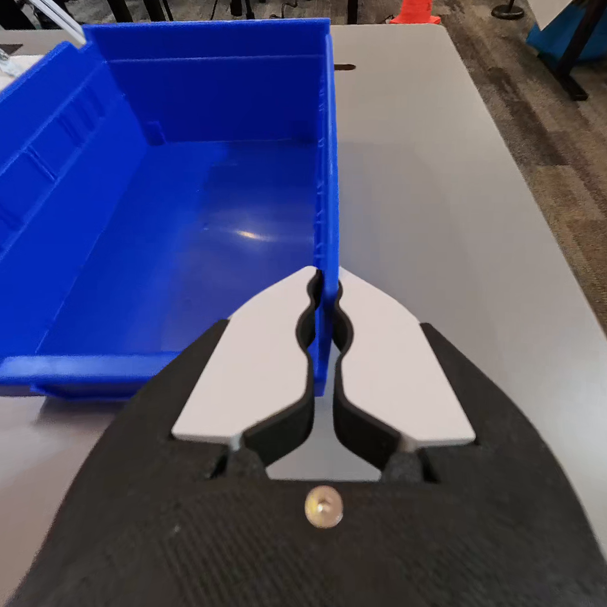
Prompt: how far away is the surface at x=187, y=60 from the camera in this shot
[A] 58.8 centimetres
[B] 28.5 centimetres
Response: [B] 28.5 centimetres

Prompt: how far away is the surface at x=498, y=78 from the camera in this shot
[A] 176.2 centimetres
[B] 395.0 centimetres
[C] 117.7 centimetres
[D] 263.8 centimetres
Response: [A] 176.2 centimetres

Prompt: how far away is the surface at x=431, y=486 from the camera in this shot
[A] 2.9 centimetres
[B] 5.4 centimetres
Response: [B] 5.4 centimetres

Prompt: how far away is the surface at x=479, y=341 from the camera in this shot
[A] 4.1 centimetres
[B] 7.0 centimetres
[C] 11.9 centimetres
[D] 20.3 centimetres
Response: [D] 20.3 centimetres

